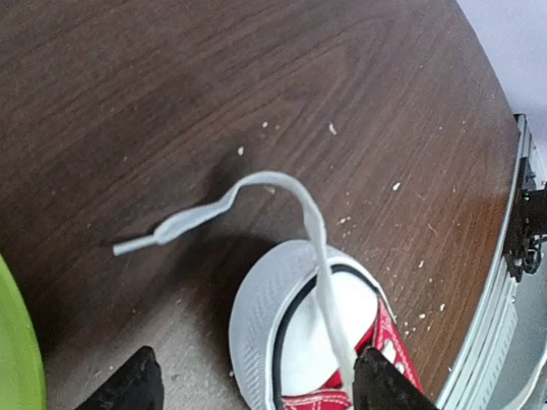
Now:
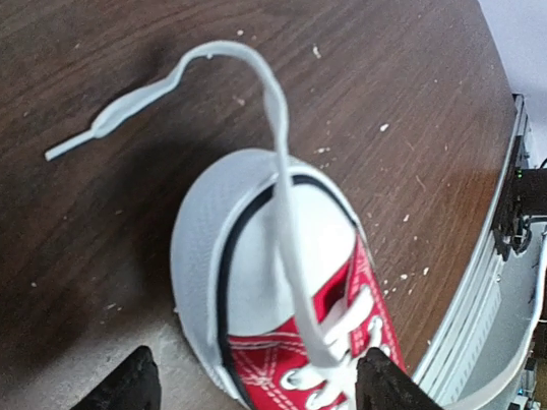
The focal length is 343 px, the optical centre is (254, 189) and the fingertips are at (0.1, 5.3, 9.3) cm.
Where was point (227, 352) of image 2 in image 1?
[281, 408]
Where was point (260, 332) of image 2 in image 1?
[308, 391]
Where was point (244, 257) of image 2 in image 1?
[293, 337]
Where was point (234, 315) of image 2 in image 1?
[286, 380]
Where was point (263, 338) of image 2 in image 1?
[310, 395]
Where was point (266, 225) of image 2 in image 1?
[310, 309]
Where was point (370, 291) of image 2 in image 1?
[393, 344]
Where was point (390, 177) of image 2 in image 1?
[405, 231]
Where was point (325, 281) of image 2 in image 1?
[357, 342]
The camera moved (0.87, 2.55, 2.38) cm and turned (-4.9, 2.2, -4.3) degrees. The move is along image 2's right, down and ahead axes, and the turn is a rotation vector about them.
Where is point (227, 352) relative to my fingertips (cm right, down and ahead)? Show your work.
In image 1: (281, 408)
Lens distortion: too large to triangulate
Estimated depth ≈ 10.3 cm
Right of the camera ≈ -0.9 cm
Down from the camera ≈ 5.3 cm
Offset = (right, down, depth) - fingertips = (-0.9, 5.3, 10.3) - (0.1, 5.3, 9.3) = (-1.0, 0.0, 1.0) cm
Between the fingers? maybe
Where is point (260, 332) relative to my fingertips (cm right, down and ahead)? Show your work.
In image 1: (308, 391)
Lens distortion: too large to triangulate
Estimated depth ≈ 10.2 cm
Right of the camera ≈ 0.2 cm
Down from the camera ≈ 4.5 cm
Offset = (right, down, depth) - fingertips = (0.2, 4.5, 10.2) - (0.1, 5.3, 9.3) = (0.1, -0.8, 0.9) cm
Between the fingers? maybe
